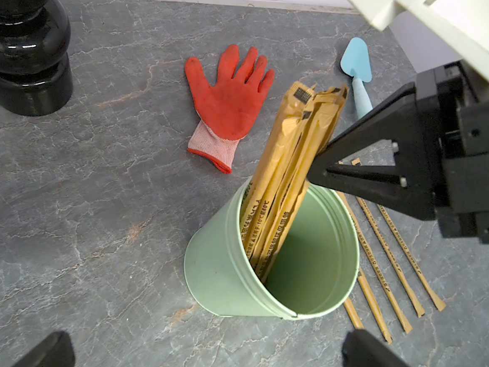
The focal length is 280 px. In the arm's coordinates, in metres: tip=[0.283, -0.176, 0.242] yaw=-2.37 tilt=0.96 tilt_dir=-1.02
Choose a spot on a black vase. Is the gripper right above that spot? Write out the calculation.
Black vase: at (8, 20)
Going straight down, the gripper lands at: (136, 338)
Offset right in the image ≈ -0.145 m
Offset up in the image ≈ 0.232 m
Image right, in the arm's axes = (cos(yaw), sin(yaw)) = (cos(-2.37), sin(-2.37)) = (-0.717, -0.697)
Image up, in the arm's axes = (-sin(yaw), cos(yaw)) = (0.697, -0.717)
Move = offset right × image right + offset up × image up = -0.145 × (-0.717, -0.697) + 0.232 × (0.697, -0.717) = (0.266, -0.065) m
Goal = tip + move = (0.283, -0.176) + (0.266, -0.065) = (0.549, -0.241) m
Distance to move = √(0.266² + (-0.065)²) = 0.274 m
Lined up (within 0.02 m)? 0.274 ≥ 0.02, so no
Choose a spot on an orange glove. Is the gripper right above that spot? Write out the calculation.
Orange glove: at (228, 104)
Going straight down, the gripper lands at: (136, 338)
Offset right in the image ≈ 0.105 m
Offset up in the image ≈ 0.294 m
Image right, in the arm's axes = (cos(yaw), sin(yaw)) = (cos(-2.37), sin(-2.37)) = (-0.717, -0.697)
Image up, in the arm's axes = (-sin(yaw), cos(yaw)) = (0.697, -0.717)
Move = offset right × image right + offset up × image up = 0.105 × (-0.717, -0.697) + 0.294 × (0.697, -0.717) = (0.130, -0.284) m
Goal = tip + move = (0.283, -0.176) + (0.130, -0.284) = (0.413, -0.460) m
Distance to move = √(0.130² + (-0.284)²) = 0.312 m
Lined up (within 0.02 m)? 0.312 ≥ 0.02, so no
